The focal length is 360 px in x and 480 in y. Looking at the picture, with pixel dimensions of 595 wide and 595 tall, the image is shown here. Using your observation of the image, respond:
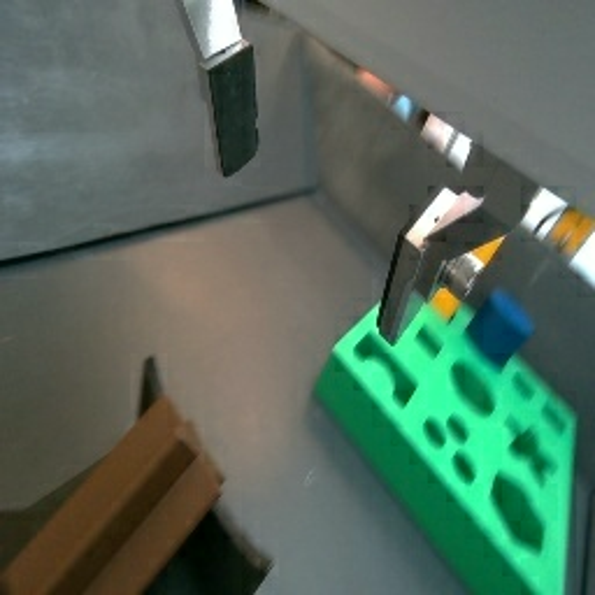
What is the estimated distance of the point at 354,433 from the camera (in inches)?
13.66

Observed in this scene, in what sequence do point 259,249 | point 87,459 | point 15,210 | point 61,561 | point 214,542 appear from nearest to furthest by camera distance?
1. point 61,561
2. point 214,542
3. point 87,459
4. point 15,210
5. point 259,249

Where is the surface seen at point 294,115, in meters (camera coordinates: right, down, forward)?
(0.005, -0.223, 0.589)

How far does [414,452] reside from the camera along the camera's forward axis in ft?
1.017

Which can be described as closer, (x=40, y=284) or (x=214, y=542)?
(x=214, y=542)

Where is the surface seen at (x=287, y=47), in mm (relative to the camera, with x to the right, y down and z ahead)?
(-6, -303, 583)

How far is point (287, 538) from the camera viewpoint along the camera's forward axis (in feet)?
0.904

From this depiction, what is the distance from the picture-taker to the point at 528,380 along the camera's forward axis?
440 millimetres

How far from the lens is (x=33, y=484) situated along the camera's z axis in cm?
23.3

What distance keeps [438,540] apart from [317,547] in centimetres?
11.5

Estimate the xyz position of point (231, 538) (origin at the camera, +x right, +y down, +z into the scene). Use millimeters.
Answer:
(-33, 100, 200)

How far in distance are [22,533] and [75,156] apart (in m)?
0.259

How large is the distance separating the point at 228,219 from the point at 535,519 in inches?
16.09

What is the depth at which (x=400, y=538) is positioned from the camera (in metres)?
0.312

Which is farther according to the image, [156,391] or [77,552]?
[156,391]

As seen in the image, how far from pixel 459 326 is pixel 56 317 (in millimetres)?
432

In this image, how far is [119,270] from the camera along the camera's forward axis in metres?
0.361

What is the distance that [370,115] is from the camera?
0.566 meters

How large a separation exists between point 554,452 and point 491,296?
13.7 centimetres

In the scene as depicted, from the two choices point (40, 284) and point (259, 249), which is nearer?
point (40, 284)

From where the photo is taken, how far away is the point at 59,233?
0.339 m

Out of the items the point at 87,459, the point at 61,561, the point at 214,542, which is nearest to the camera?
the point at 61,561

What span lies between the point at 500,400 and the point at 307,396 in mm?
215
